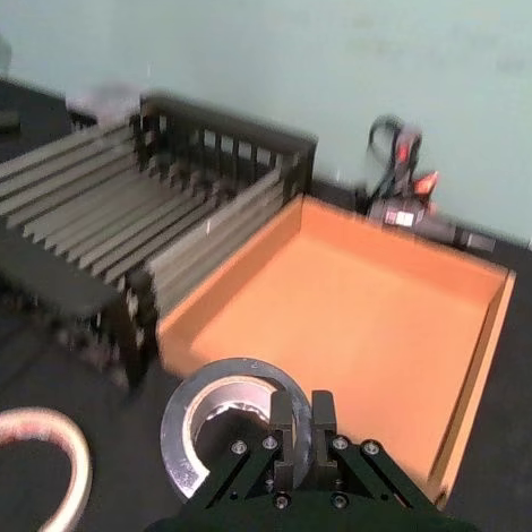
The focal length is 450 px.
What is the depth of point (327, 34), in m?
0.44
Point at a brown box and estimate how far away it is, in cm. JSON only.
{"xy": [375, 316], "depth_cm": 37.0}
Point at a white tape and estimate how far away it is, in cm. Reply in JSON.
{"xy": [25, 423], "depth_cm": 27.6}
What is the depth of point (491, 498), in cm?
26.3
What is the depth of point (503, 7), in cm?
35.6
